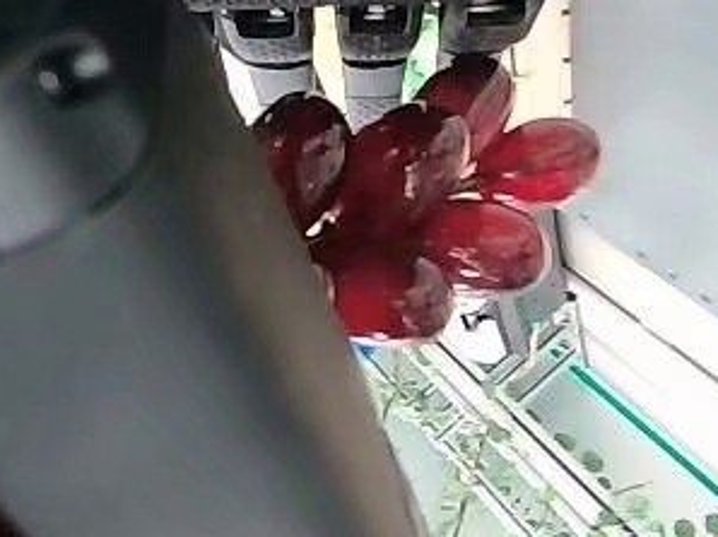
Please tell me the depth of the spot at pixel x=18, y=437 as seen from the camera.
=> Roughly 5.7 cm from the viewpoint.
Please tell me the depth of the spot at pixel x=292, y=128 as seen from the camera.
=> Roughly 11.1 cm from the viewpoint.
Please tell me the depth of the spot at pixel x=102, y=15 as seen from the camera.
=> Roughly 4.9 cm from the viewpoint.
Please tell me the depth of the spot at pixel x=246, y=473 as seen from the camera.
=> Roughly 6.3 cm from the viewpoint.
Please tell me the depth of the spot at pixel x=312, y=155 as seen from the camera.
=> Roughly 11.2 cm from the viewpoint.
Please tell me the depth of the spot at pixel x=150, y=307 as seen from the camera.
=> Roughly 5.4 cm from the viewpoint.
